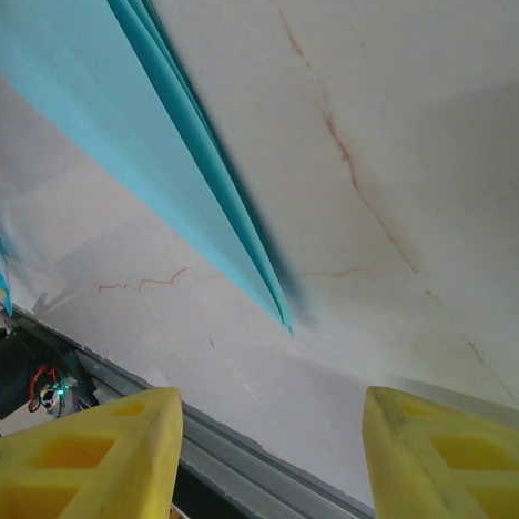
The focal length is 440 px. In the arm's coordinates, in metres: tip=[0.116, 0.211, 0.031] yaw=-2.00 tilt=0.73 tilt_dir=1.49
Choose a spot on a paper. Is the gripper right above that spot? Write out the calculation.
Paper: at (83, 52)
Spot straight below the gripper: (333, 344)
Error right in the image ≈ -0.082 m
Error up in the image ≈ 0.054 m
Image right, in the arm's axes = (cos(yaw), sin(yaw)) = (cos(-2.00), sin(-2.00)) = (-0.416, -0.909)
Image up, in the arm's axes = (-sin(yaw), cos(yaw)) = (0.909, -0.416)
Move = error right × image right + error up × image up = -0.082 × (-0.416, -0.909) + 0.054 × (0.909, -0.416) = (0.083, 0.052) m
New position = tip + move = (0.116, 0.211) + (0.083, 0.052) = (0.199, 0.263) m
Distance to move = √(0.083² + 0.052²) = 0.098 m
Lined up (within 0.02 m)? 0.098 ≥ 0.02, so no
